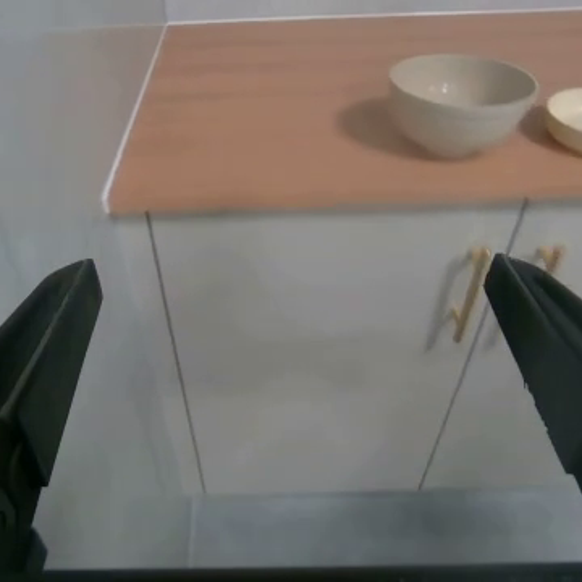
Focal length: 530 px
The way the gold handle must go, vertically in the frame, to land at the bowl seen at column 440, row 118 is up.
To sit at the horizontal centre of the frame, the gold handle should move left.
